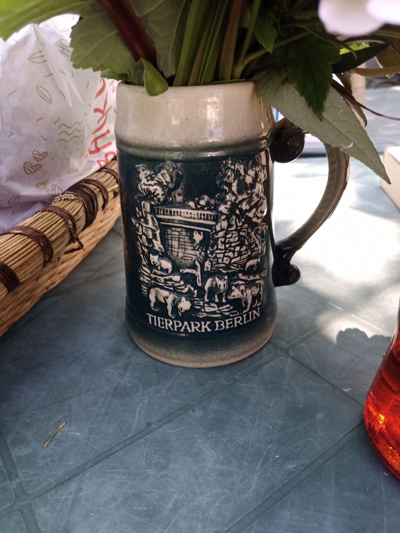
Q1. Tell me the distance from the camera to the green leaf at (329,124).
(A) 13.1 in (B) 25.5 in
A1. A

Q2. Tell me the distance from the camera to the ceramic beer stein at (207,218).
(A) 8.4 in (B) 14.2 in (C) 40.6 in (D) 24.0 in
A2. B

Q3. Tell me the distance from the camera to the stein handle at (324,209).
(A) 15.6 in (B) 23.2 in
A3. A

